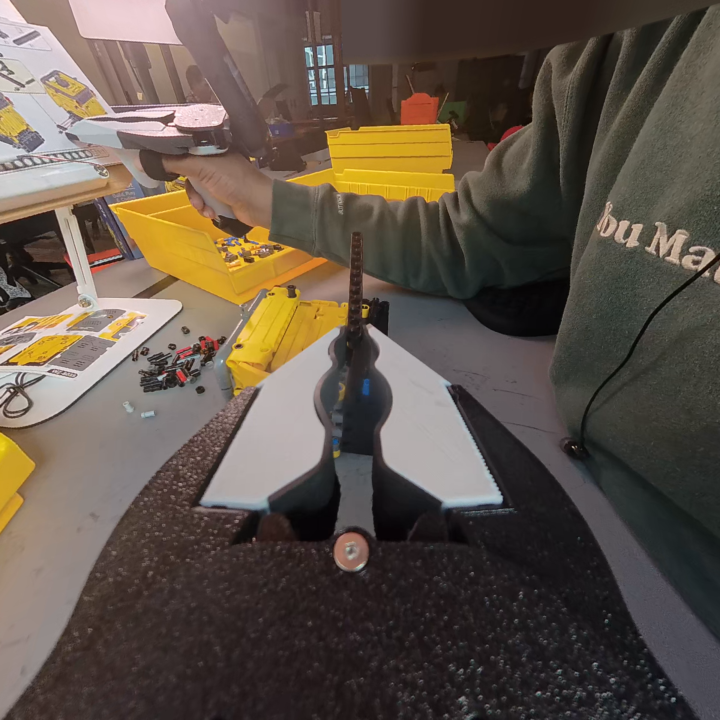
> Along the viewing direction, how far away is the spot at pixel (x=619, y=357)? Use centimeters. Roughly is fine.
The depth is 19 cm.
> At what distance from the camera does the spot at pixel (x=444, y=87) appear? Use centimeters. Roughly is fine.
It's roughly 368 cm from the lens.
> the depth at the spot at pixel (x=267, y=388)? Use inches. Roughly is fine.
About 4 in from the camera.
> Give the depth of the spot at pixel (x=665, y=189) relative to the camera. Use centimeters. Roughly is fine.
It's roughly 16 cm from the lens.
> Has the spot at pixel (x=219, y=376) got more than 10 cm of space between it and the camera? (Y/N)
Y.
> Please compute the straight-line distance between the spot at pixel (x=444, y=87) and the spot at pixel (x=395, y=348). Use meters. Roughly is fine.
The distance is about 4.97 m.
